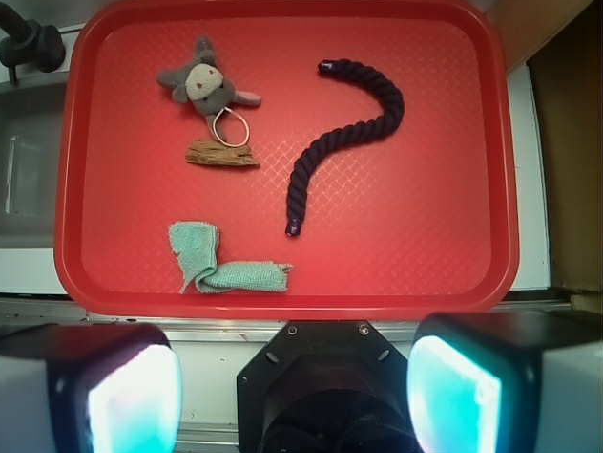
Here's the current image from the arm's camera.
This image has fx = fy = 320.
Can you tell how far the small grey plush mouse toy @ (207, 86) is from the camera?
26.2 cm

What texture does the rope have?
The rope has a twisted, ridged texture.

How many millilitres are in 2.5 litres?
There are 2500 millilitres in 2.5 litres.

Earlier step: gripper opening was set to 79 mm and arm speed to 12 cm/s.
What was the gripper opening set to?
79 mm

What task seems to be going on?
A gripper seems to be about to pick up assorted objects from a tray.

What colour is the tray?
Red

